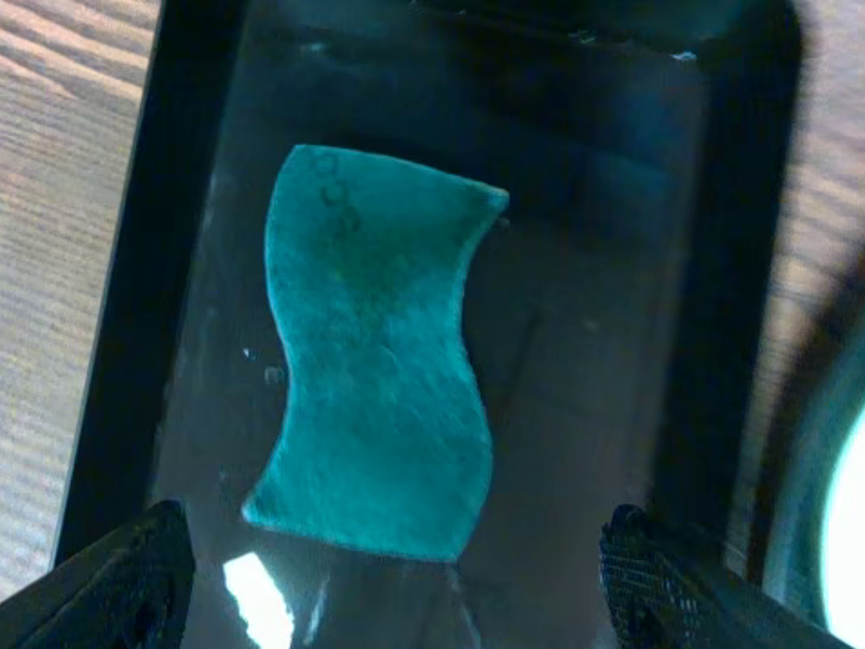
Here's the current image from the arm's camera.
Along the gripper's pointing direction, the sponge @ 376,481 lies ahead of the fingertips by six centimetres.
